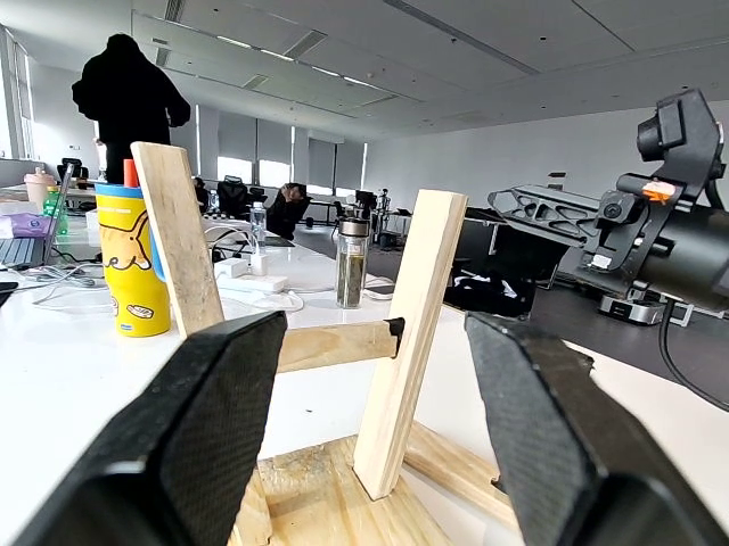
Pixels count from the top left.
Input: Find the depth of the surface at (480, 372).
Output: 9.0 cm
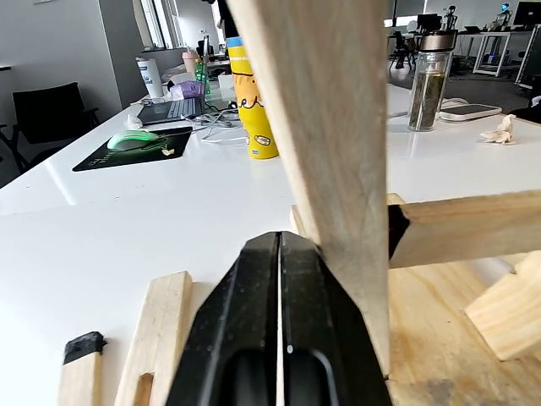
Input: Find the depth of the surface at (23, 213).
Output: 42.5 cm
